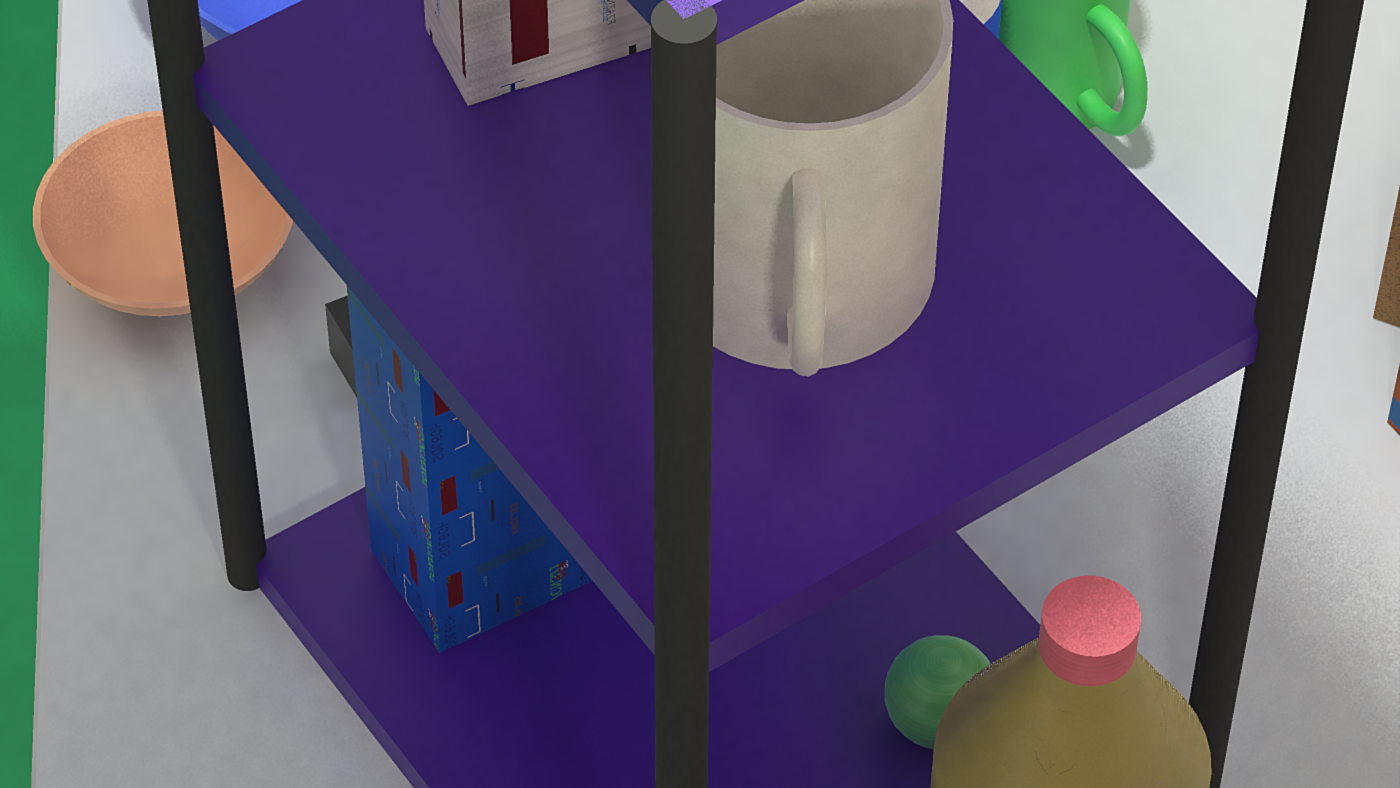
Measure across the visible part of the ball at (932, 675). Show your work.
Actual size ≈ 4.1 cm
Endpoints: (897, 728), (958, 638)
Size in pixels = √((958 − 897)² + (728 − 638)²) = 109 px
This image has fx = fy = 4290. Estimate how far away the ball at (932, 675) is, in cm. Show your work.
Depth = focal length × actual size / size in pixels = 4290 × 4.1 / 109 = 161.4 cm
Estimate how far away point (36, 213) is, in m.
1.764
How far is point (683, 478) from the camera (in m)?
1.218
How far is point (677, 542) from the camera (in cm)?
124.2
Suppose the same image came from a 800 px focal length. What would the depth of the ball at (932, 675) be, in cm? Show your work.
Depth = focal length × actual size / size in pixels = 800 × 4.1 / 109 = 30.1 cm
